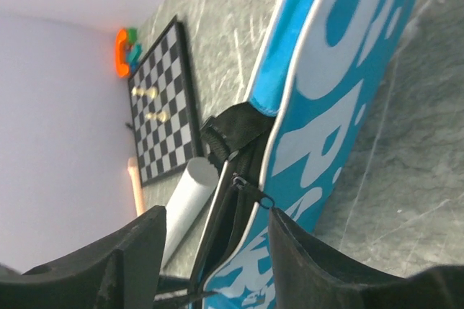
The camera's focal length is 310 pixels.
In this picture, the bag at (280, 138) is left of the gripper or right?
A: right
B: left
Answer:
A
